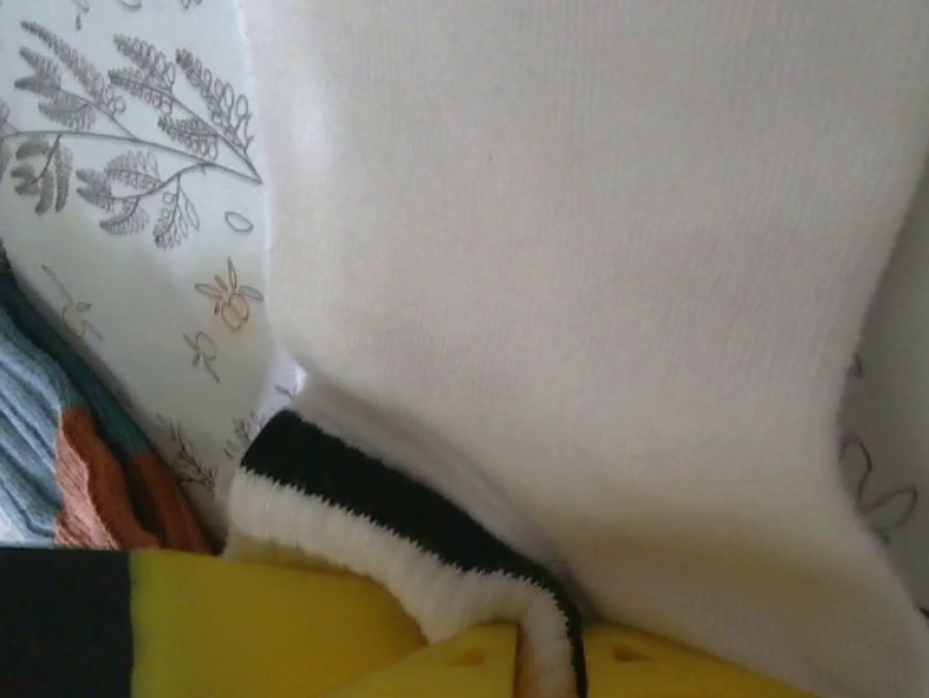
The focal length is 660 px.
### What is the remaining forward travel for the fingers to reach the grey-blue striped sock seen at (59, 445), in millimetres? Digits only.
61

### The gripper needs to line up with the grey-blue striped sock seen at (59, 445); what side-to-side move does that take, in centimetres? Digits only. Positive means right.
-11.1

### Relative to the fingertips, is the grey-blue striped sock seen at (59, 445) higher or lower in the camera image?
higher

